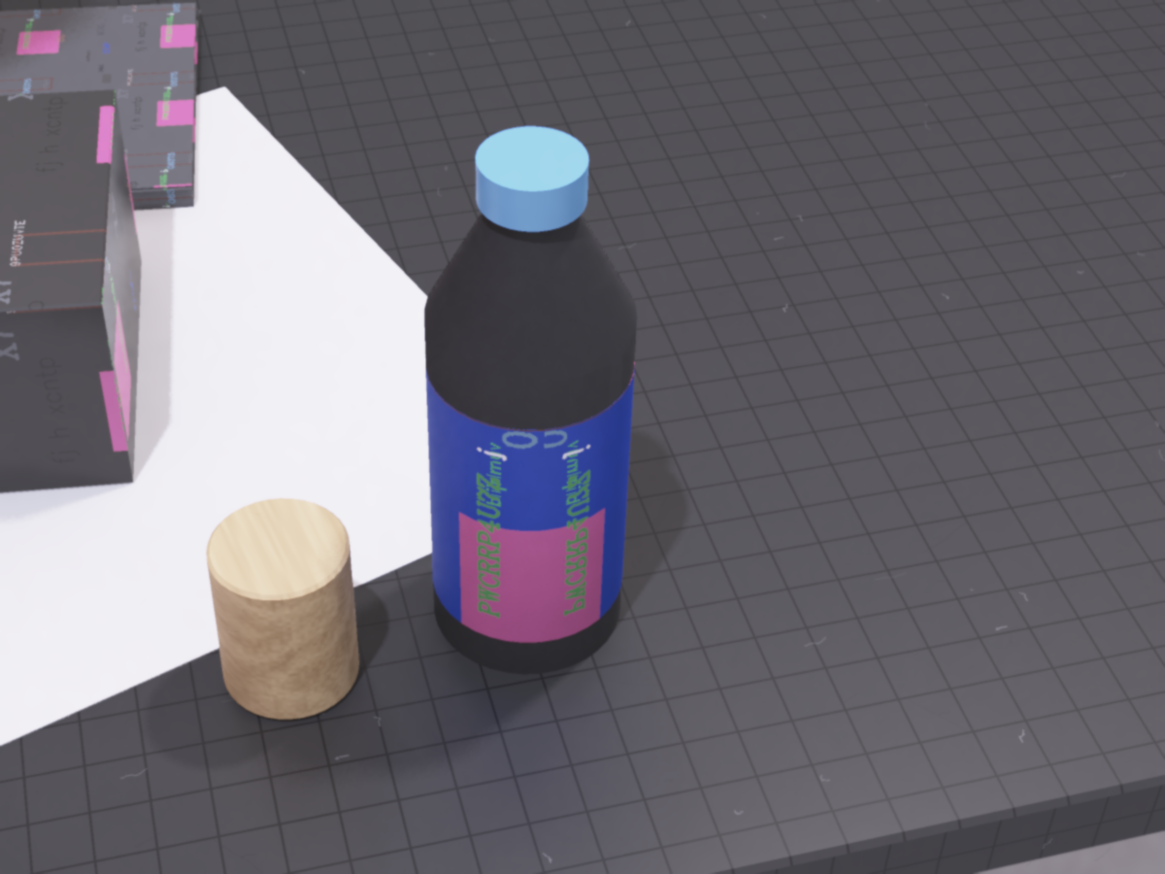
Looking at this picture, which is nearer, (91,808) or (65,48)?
(91,808)

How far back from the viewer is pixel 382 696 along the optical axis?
0.611m

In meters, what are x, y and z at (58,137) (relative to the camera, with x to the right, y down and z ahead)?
(-0.183, -0.105, 0.690)

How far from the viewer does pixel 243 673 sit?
1.940 ft

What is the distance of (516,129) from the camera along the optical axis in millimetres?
534

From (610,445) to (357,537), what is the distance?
0.420 ft

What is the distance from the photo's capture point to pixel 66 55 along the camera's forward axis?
858 mm

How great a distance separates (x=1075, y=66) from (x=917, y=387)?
0.807ft

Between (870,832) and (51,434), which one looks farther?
(51,434)

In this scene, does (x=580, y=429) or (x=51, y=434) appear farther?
(x=51, y=434)

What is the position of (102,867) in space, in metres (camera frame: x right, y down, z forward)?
(-0.137, 0.123, 0.561)

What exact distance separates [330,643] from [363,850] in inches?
2.43

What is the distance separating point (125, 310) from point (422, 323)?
113 mm

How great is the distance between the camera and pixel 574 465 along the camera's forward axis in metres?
0.562

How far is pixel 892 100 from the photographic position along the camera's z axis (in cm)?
86.8

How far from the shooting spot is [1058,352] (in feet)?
2.436

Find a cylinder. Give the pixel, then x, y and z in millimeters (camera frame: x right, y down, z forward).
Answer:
[283,607], at (-86, 49, 567)

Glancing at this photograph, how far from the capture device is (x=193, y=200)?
31.29 inches
